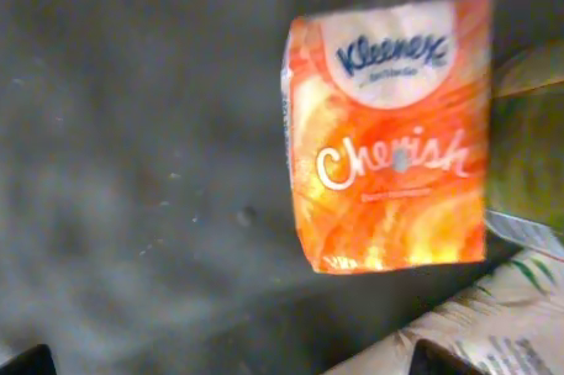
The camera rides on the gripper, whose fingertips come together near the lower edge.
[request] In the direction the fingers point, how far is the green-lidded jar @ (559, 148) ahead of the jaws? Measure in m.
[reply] 0.021 m.
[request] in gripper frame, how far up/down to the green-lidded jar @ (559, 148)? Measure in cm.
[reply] 4.7 cm up.
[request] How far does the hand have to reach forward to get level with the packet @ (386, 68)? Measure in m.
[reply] 0.044 m.
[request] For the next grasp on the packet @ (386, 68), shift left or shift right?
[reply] Right.
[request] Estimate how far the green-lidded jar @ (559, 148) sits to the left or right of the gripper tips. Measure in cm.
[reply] 7.7 cm to the right.
